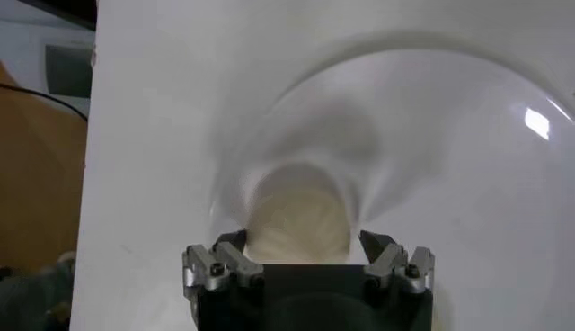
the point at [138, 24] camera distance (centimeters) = 23.9
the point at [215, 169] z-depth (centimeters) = 24.4
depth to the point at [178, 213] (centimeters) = 24.8
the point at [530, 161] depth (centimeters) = 22.9
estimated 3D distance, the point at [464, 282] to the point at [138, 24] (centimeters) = 34.2
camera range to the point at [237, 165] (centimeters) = 23.0
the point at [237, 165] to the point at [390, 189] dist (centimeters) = 12.4
